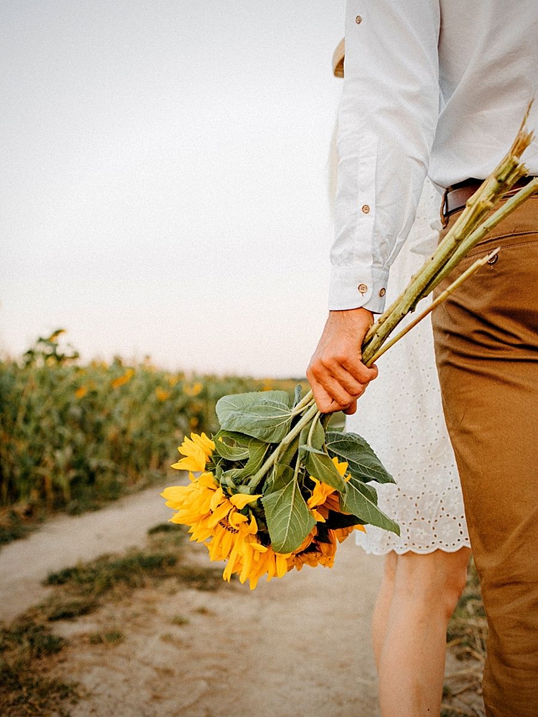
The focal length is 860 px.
The white lace dress near 412,422 is at a depth of 1.64 m.
As far as I can tell, the surface at 262,446 is 1.27 m from the camera.
Seen from the camera, the sunflower stem near 436,303 lies at a depth of 1.12 m.
Between the surface at 379,391 and the surface at 467,83, the one lying at greater depth is the surface at 379,391.
From where the picture was taken, the bouquet of sunflowers near 276,487 is about 1.24 m away.
The actual distance between the sunflower stem near 436,303 and the bouquet of sunflowers near 276,487 is close to 0.35 m.
As far as I can tell, the surface at 366,138 is 1.25 m from the camera.
